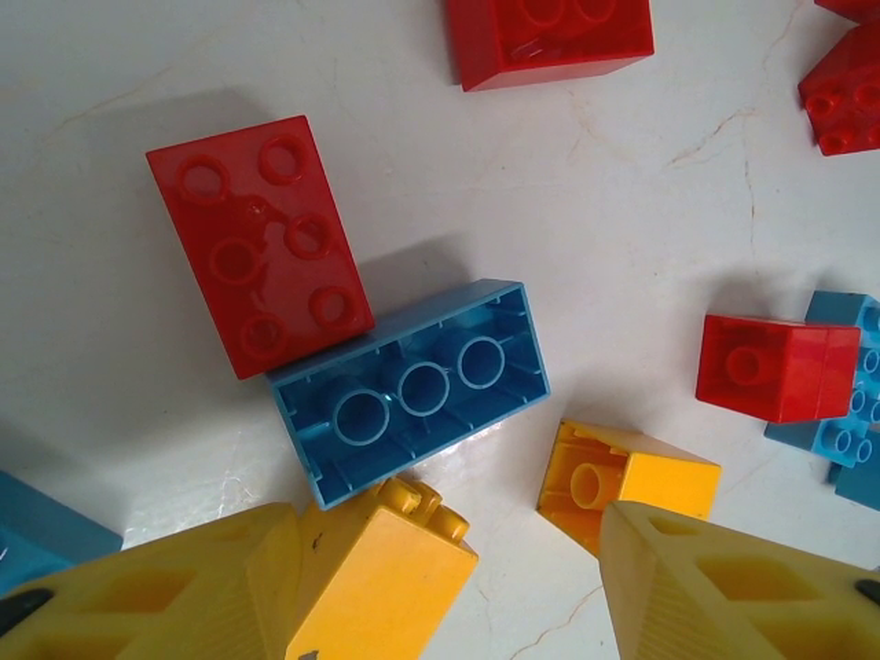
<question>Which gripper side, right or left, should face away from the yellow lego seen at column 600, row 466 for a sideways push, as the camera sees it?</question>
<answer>Left</answer>
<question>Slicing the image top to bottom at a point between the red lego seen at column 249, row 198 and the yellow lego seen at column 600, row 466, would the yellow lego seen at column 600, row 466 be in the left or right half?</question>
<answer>Right</answer>
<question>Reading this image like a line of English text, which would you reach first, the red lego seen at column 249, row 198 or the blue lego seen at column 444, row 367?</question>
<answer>The red lego</answer>
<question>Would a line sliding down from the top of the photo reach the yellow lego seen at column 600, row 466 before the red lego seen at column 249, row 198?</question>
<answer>No</answer>
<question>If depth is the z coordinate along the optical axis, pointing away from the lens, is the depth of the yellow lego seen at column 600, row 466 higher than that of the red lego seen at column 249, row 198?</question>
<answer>Yes</answer>
